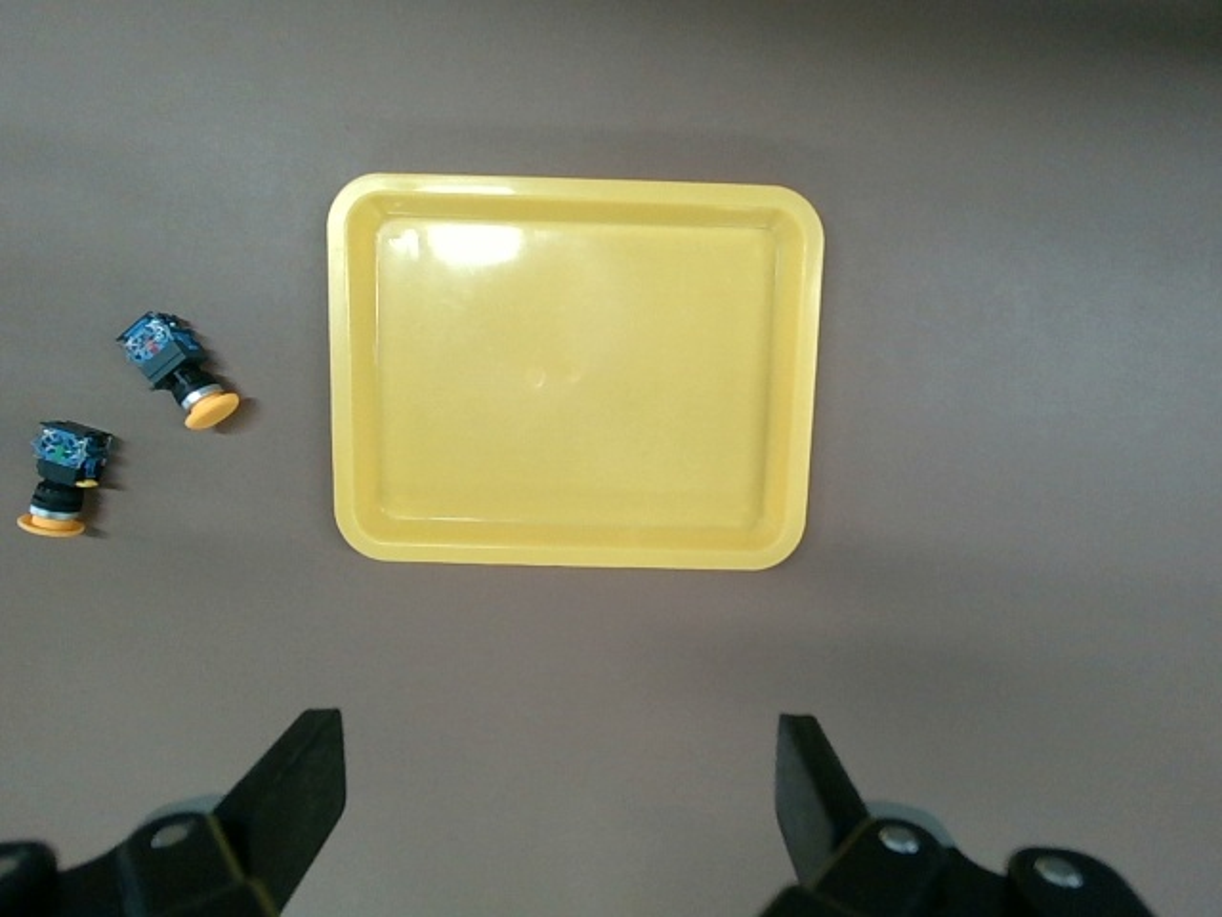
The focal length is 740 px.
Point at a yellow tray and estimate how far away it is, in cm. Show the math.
Location: (575, 358)
Endpoints: (331, 365), (813, 378)
Apparent span = √((813 - 331)² + (378 - 365)²) = 482 px
Actual span ≈ 33.3 cm
Distance from the camera = focal length · actual span / apparent span = 740 · 33.3 / 482 = 51.1 cm
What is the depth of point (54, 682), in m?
0.565
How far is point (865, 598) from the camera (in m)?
0.561
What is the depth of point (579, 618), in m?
0.561
